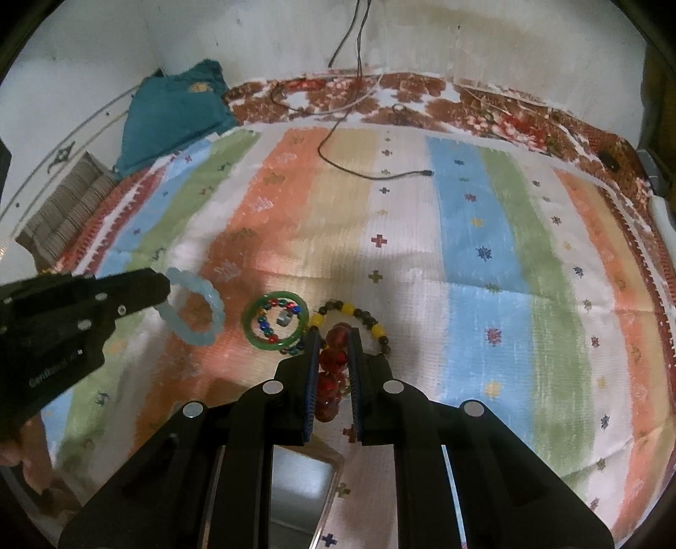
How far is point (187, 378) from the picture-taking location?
0.23 meters

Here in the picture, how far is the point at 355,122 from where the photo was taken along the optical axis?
53.8 centimetres

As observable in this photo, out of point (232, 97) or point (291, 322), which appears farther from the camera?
point (232, 97)

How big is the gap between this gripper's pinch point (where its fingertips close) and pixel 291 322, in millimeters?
154

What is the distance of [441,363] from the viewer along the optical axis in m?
0.23

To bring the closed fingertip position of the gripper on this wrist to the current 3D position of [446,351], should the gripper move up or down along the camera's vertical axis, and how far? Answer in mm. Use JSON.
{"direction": "down", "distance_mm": 39}

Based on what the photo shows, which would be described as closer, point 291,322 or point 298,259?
point 291,322

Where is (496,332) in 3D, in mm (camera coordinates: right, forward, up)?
(173, 240, -61)

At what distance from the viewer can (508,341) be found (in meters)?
0.23

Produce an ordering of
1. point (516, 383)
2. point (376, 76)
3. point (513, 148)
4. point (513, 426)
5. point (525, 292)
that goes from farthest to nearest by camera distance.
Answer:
point (376, 76) > point (513, 148) > point (525, 292) > point (516, 383) > point (513, 426)

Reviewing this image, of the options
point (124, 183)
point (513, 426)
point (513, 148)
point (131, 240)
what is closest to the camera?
point (513, 426)

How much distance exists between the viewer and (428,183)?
1.277 feet

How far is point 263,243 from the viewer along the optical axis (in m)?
0.34

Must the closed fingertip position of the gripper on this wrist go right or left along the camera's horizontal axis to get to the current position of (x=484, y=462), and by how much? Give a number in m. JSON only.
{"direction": "right", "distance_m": 0.036}

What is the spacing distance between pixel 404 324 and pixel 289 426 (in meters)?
0.21

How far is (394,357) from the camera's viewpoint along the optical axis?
241 millimetres

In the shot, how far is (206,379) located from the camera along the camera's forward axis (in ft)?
0.77

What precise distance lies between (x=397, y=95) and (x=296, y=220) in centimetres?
54.5

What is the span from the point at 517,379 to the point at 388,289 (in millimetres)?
180

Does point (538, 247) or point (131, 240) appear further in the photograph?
point (131, 240)

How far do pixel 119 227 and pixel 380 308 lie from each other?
0.55 metres

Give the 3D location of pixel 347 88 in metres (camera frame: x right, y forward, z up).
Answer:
(0.031, 0.639, 0.574)

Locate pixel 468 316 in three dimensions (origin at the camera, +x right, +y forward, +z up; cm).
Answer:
(14.2, 25.3, -4.3)

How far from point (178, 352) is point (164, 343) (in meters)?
0.03

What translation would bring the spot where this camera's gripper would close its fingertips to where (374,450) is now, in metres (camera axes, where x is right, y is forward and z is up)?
(0.031, 0.062, -0.117)

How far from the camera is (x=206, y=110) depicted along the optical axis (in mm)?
583

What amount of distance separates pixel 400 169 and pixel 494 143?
0.30 m
